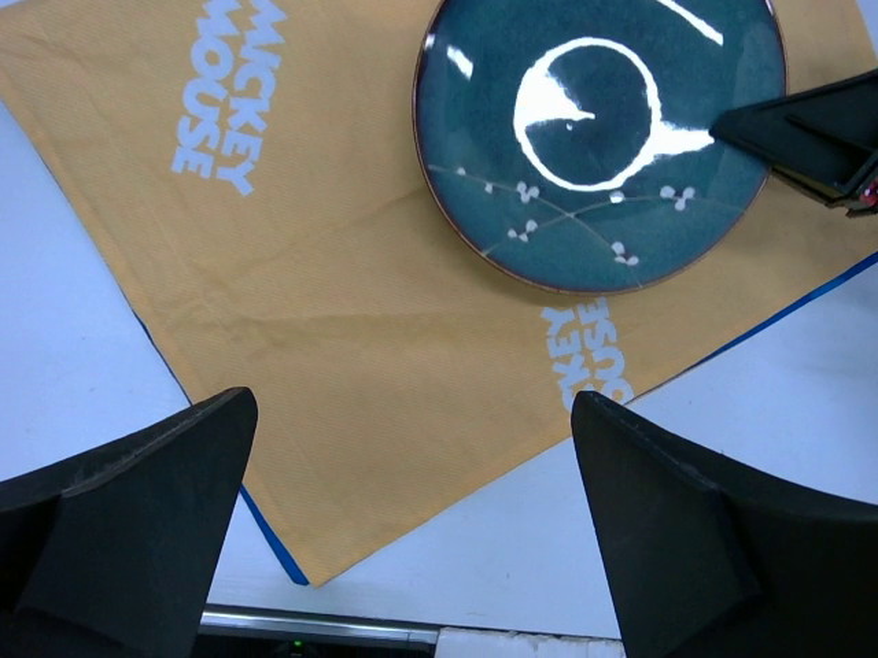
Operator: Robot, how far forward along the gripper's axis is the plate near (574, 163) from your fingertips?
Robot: about 21.0 centimeters
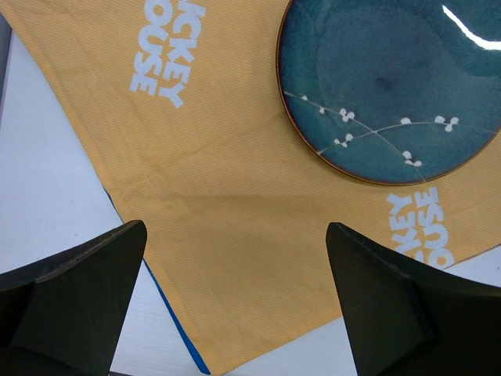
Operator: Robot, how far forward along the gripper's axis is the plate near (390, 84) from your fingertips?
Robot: about 17.4 centimeters
